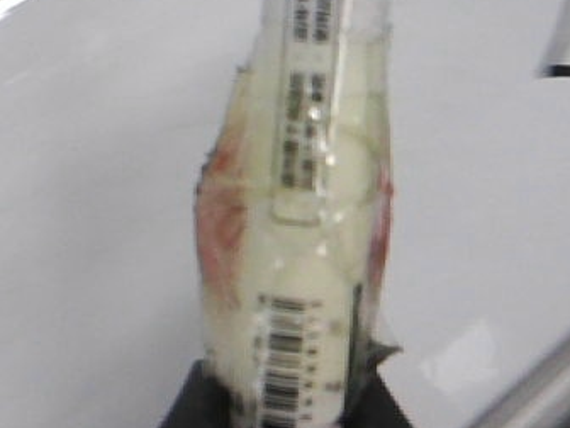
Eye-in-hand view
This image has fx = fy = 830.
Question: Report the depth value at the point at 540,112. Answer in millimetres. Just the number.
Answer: 228

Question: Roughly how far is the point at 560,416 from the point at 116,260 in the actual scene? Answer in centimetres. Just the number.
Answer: 14.4

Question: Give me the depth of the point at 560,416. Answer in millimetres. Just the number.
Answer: 249

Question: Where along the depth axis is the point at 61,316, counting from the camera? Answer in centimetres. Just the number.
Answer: 17.9

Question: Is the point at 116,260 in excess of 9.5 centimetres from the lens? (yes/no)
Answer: Yes

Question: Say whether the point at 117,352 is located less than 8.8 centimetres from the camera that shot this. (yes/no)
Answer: No

